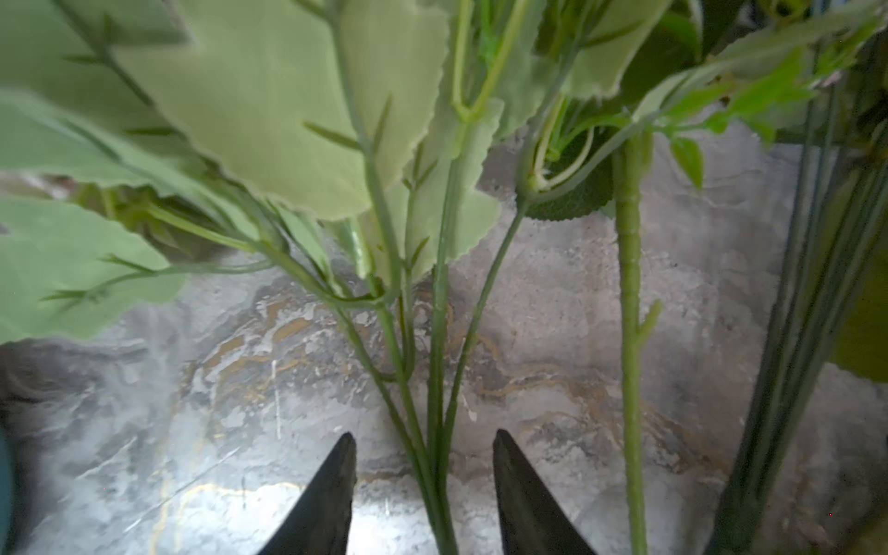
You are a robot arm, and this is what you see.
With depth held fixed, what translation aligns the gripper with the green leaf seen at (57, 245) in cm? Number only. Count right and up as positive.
(-8.4, 6.0)
